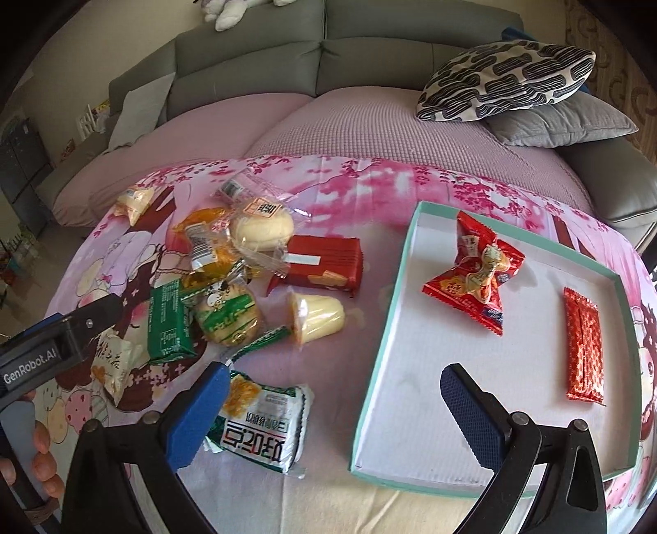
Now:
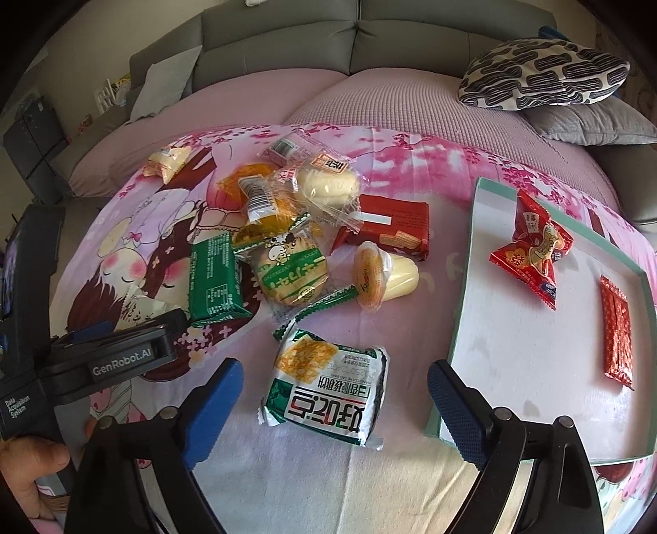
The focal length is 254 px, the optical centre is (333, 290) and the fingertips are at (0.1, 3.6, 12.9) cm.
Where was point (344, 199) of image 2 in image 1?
[275, 242]
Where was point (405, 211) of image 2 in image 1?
[334, 249]
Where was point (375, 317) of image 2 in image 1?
[305, 355]
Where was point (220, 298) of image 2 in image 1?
[170, 341]
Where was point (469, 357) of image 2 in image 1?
[398, 392]
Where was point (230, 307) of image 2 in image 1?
[179, 349]
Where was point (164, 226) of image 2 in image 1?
[130, 269]
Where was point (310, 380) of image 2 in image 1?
[239, 415]
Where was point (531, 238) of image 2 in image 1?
[472, 262]
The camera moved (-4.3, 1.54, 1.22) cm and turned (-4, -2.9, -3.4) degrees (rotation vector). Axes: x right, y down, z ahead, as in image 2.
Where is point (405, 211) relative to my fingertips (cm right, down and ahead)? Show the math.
Match in image 1: (334, 249)
Lens distortion: too large to triangulate
Depth by eye ≈ 18.7 cm
Right of the camera ≈ 5.7 cm
Down from the camera ≈ -6.2 cm
Offset = (right, down, depth) - fingertips = (5.7, -6.2, 18.7) - (0.1, 3.6, 12.9) = (5.6, -9.8, 5.8) cm
Would the fingertips close on that exact spot? no
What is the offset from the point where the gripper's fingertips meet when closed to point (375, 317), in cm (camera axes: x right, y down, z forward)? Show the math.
Match in image 1: (305, 355)
Lens distortion: small
Without the rotation = (305, 355) rotated by (4, 2.9, 3.4) degrees = (315, 335)
Disparity in x = 315 - 375 = -60 px
Pixels from centre = 315 - 333 = -18 px
Depth = (focal length × move right - pixels from centre × move ahead) / disparity = (254 × (-4.3) - (-18) × 1.22) / (-60) = (-1092.2 - (-21.96)) / (-60) = -1070.24 / (-60) = 17.8 cm
Right of the camera = (x - centre x) × depth / focal length = (375 - 333) × 17.8 / 254 = 2.9 cm
Down from the camera = (y - centre y) × depth / focal length = (317 - 290) × 17.8 / 254 = 1.9 cm
Offset = (right, down, depth) - fingertips = (2.9, 1.9, 17.8) - (0.1, 3.6, 12.9) = (2.8, -1.7, 4.9) cm
Would the fingertips close on that exact spot? no
